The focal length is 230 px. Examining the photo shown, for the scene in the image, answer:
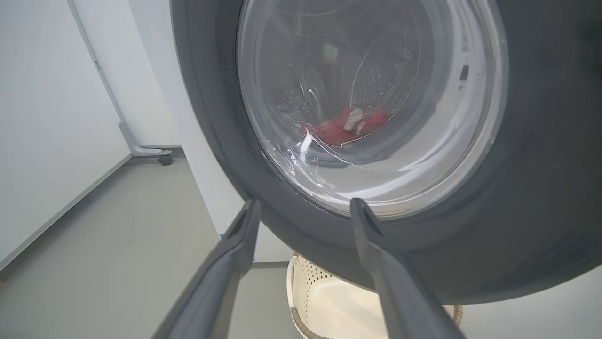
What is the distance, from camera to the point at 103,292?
537mm

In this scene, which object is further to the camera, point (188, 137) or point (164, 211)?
point (164, 211)

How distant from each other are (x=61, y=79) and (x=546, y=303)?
1.418 metres

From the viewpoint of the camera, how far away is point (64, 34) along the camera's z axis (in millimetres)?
719

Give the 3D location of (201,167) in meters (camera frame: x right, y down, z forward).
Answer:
(-0.166, 0.005, 0.394)

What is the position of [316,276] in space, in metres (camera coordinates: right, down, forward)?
(0.035, 0.236, 0.491)

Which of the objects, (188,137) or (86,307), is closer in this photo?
(188,137)

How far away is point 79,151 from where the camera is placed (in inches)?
31.77

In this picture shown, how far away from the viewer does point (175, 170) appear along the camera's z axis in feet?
3.154

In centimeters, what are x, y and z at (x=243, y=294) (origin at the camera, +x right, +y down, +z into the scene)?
(-12.2, 28.5, 50.5)

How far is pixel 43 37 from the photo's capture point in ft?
2.181

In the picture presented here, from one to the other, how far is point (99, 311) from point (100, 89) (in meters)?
0.771

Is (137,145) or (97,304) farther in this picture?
(137,145)

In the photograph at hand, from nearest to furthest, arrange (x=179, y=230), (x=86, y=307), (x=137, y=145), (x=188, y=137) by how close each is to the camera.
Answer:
(x=188, y=137), (x=86, y=307), (x=179, y=230), (x=137, y=145)

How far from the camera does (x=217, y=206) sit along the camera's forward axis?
1.475ft

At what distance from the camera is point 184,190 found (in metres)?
0.838

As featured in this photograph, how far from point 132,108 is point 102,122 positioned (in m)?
0.119

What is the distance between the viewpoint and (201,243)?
0.631 m

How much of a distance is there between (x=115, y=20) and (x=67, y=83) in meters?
0.272

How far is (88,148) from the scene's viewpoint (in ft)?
2.738

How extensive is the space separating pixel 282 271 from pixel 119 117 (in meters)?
0.910

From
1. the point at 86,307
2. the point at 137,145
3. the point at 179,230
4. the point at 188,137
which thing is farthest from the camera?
the point at 137,145

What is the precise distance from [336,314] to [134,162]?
1.061 m
